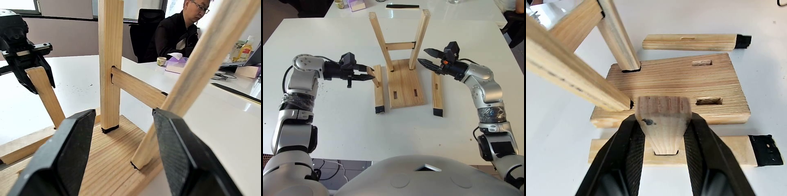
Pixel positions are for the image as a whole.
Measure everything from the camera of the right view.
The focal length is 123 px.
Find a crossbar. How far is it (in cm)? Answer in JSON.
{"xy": [664, 118], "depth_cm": 7.1}
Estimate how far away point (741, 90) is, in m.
0.17
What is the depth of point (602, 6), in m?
0.15
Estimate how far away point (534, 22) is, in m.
0.08
